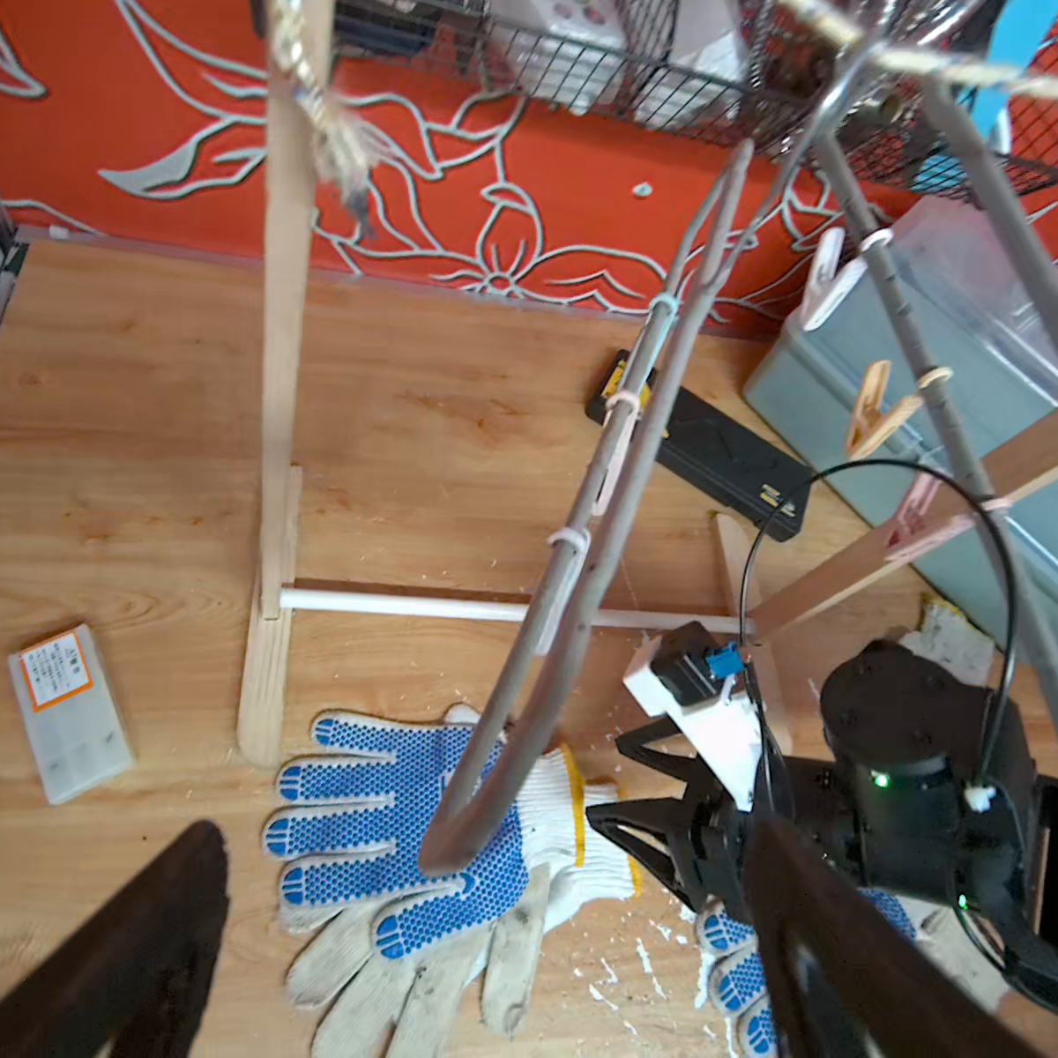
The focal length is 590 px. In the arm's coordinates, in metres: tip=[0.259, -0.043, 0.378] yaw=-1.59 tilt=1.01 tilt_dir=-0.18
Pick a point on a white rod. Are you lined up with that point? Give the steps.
White rod: pixel (299, 597)
Where the gripper would land if it went straight down: (351, 869)
Gap right in the picture ≈ -0.057 m
Gap up in the picture ≈ 0.168 m
Picture right, in the arm's axes = (cos(yaw), sin(yaw)) = (cos(-1.59), sin(-1.59)) = (-0.019, -1.000)
Picture up, in the arm's axes = (-sin(yaw), cos(yaw)) = (1.000, -0.019)
Move = gap right * picture right + gap up * picture up = -0.057 * (-0.019, -1.000) + 0.168 * (1.000, -0.019) = (0.169, 0.054) m
Target = tip + move = (0.259, -0.043) + (0.169, 0.054) = (0.428, 0.011) m
Distance to move = sqrt(0.169^2 + 0.054^2) = 0.177 m
Lined up (within 0.02 m)? 0.177 >= 0.02, so no
